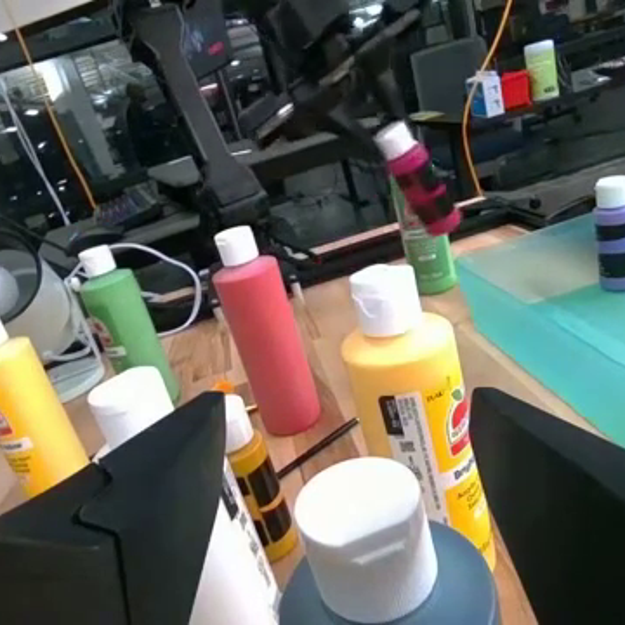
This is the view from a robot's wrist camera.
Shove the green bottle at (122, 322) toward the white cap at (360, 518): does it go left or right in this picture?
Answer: right
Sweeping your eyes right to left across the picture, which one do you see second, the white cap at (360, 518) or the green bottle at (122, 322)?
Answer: the green bottle
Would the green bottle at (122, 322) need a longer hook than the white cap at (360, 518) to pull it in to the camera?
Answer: yes
